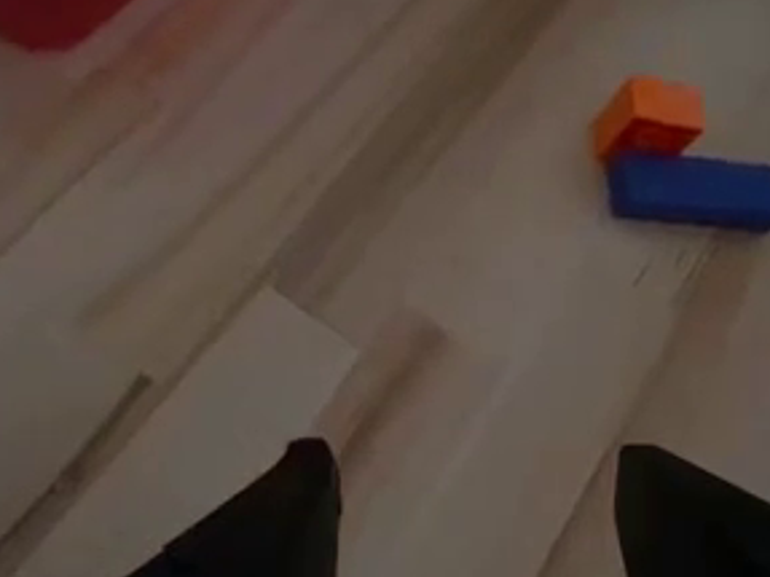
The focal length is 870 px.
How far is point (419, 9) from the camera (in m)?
0.36
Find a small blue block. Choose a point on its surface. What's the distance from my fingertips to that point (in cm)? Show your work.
Where the fingertips would meet: at (491, 492), depth: about 11.0 cm
Small blue block: at (717, 194), depth: about 35.1 cm
Ahead = object depth - fingertip depth = 35.1 - 11.0 = 24.1 cm
Right of the fingertips: about 11.4 cm
Down from the fingertips: about -7.8 cm
Straight-line distance = sqrt(ahead^2 + right^2 + down^2) = sqrt(24.1^2 + 11.4^2 + (-7.8)^2) = 27.8 cm
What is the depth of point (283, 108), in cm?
32.8
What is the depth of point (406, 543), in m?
0.29
